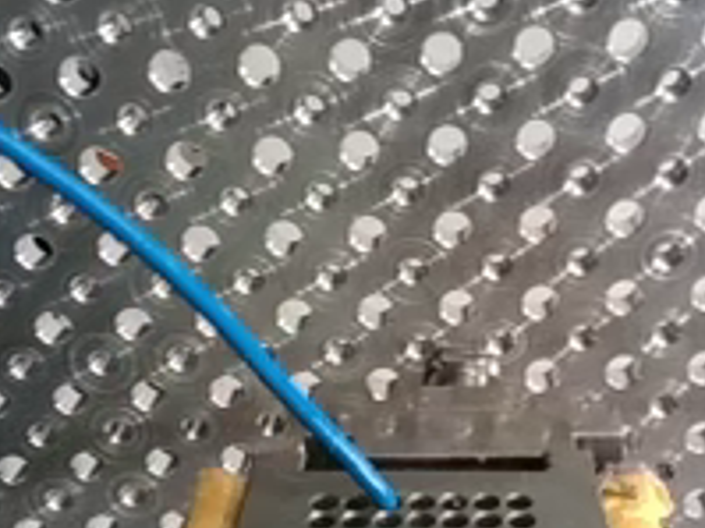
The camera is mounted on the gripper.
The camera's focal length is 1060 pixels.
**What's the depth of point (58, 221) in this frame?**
25.9 centimetres

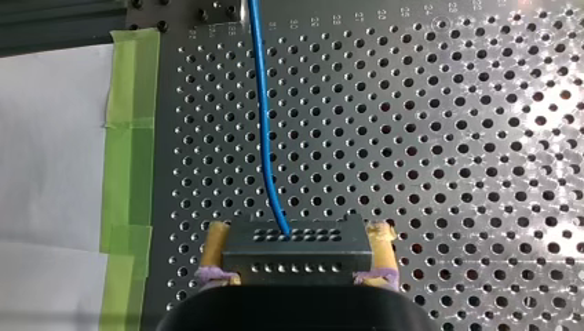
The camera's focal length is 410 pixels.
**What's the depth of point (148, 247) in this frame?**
37.7 centimetres

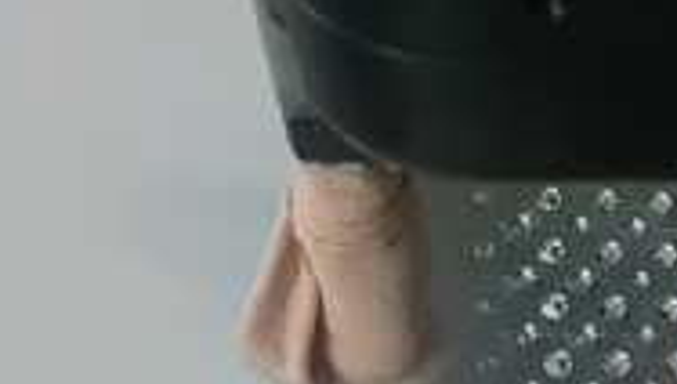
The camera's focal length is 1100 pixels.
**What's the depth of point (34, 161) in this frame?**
39.3 centimetres

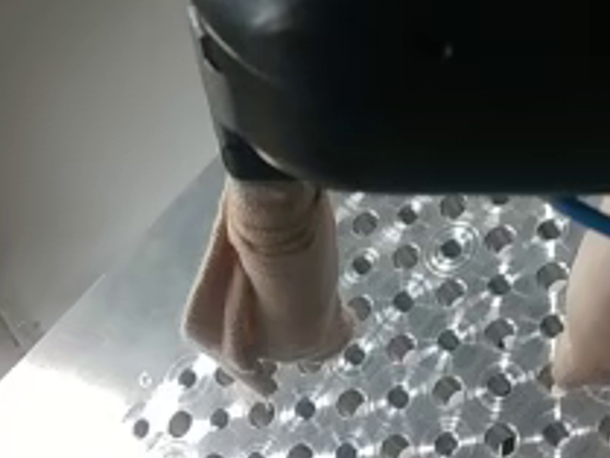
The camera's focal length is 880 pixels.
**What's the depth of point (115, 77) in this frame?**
161.8 centimetres

